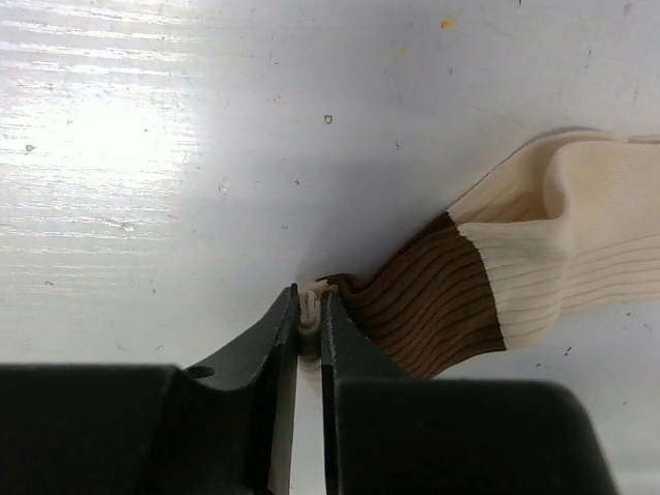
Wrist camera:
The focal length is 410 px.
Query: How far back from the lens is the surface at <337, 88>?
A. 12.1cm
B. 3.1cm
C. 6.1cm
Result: A.
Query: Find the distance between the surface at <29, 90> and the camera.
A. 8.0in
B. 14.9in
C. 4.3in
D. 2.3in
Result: C.
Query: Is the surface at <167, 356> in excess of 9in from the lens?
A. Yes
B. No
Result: B.
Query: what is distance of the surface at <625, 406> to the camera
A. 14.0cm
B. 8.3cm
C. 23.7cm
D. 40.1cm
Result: C.
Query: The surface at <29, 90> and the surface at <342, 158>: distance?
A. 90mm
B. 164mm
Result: A.
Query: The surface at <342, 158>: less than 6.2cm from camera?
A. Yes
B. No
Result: B.
